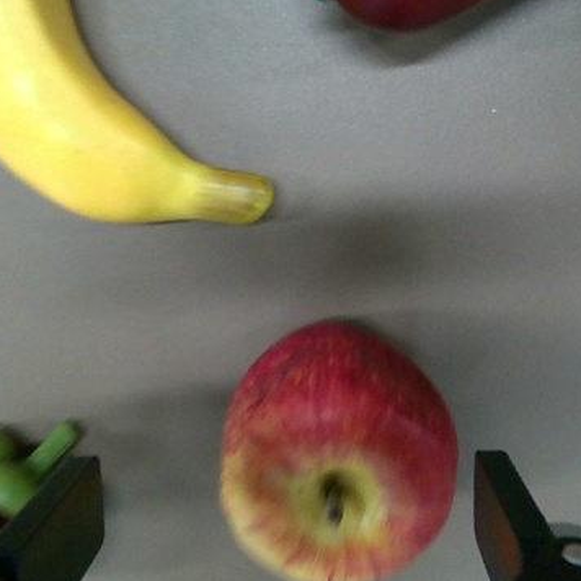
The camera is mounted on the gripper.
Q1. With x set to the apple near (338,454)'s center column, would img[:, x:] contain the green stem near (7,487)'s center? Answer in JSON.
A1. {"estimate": "no"}

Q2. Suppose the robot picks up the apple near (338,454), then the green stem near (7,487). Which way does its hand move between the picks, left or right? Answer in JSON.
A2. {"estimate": "left"}

